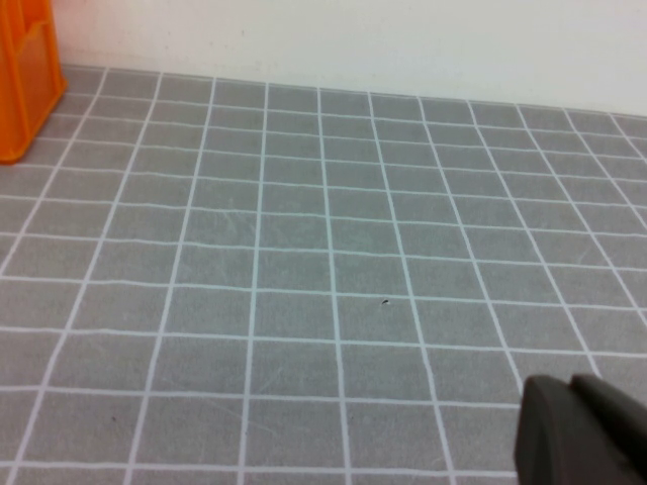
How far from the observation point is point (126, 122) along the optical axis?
0.483m

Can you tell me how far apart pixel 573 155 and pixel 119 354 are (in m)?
0.404

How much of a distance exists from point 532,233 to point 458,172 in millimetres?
82

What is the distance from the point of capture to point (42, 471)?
263 mm

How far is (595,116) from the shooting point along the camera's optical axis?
58.6cm

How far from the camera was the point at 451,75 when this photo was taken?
56.6 cm

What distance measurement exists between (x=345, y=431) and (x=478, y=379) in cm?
8.3

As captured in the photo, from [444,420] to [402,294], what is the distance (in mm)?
88

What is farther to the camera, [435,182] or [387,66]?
[387,66]

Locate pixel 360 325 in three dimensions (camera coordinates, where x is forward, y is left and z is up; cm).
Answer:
(34.8, -2.2, -4.0)

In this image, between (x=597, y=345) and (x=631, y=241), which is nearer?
(x=597, y=345)

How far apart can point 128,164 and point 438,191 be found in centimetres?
22.7

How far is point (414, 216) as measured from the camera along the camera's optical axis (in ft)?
1.421

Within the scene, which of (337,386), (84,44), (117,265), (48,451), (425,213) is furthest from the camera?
(84,44)

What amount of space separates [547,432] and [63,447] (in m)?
0.238

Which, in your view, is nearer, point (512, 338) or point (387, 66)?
point (512, 338)

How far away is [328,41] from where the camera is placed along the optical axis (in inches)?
21.38

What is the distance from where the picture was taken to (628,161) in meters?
0.528

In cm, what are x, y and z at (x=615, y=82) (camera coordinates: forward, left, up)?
(57.6, -27.3, 16.2)

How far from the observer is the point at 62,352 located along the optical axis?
31.1 centimetres

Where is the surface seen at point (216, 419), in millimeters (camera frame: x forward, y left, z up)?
(292, 50, -78)

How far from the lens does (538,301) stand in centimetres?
38.2

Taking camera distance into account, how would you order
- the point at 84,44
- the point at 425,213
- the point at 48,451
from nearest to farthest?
the point at 48,451 → the point at 425,213 → the point at 84,44
